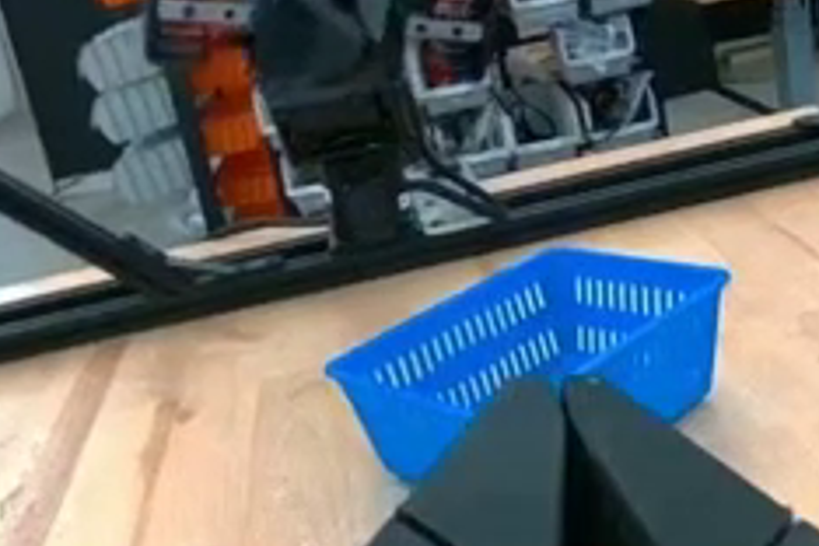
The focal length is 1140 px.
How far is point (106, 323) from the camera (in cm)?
74.7
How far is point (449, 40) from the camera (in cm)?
61.2
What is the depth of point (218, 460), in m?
0.550
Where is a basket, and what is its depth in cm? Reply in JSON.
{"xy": [589, 313], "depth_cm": 55.9}
